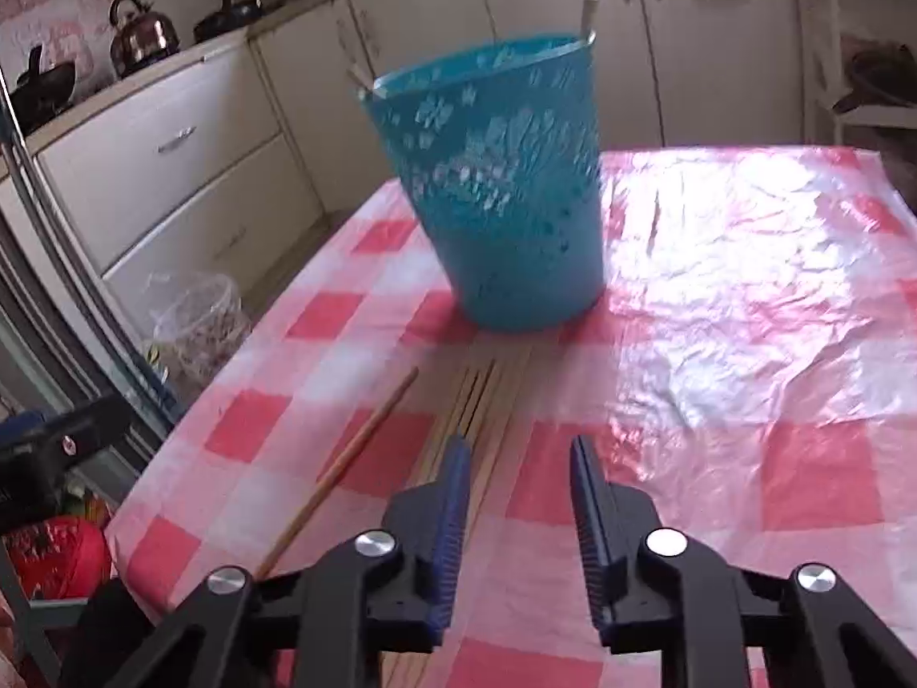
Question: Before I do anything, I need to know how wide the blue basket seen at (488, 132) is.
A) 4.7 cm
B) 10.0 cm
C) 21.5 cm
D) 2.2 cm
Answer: B)

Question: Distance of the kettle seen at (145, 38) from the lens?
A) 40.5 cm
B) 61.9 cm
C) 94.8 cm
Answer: C)

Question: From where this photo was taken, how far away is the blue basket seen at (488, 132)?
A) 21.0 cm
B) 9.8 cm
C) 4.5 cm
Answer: A)

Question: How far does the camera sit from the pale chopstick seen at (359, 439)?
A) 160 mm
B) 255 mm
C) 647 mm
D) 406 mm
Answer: B)

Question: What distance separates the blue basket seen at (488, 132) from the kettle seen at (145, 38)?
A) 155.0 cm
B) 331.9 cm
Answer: A)

